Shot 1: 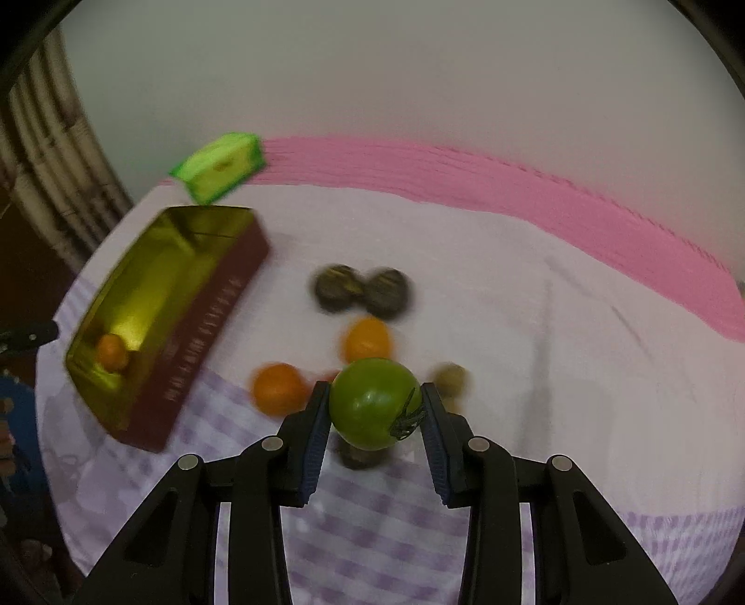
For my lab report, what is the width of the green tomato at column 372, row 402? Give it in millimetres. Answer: 33 millimeters
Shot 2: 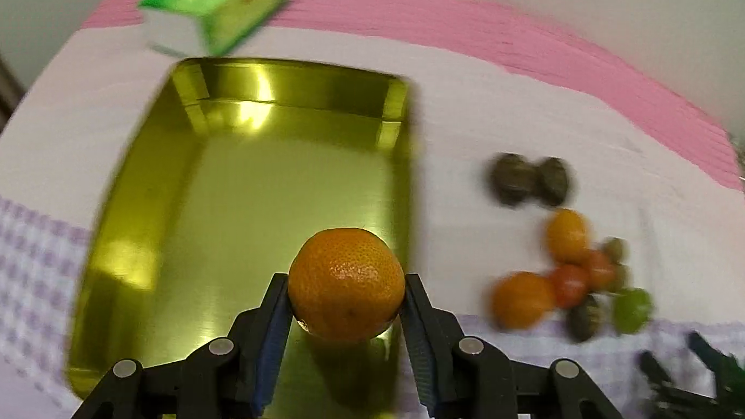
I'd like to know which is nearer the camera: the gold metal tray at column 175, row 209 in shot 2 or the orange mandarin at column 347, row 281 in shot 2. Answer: The orange mandarin
